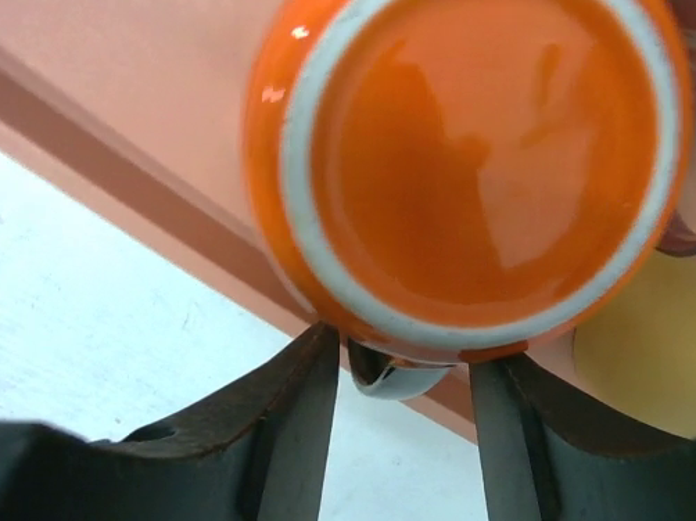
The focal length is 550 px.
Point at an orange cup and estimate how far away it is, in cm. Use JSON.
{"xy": [467, 110], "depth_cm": 9.9}
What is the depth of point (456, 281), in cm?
10.7
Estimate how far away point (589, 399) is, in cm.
9.1
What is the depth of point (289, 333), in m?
0.174
